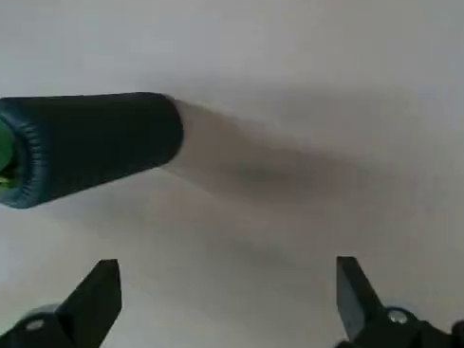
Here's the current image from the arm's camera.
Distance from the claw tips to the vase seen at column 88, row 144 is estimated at 23 centimetres.
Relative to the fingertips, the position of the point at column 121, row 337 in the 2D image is lower.
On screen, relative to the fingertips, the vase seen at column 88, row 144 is higher.
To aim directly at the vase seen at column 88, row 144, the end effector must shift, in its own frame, up.
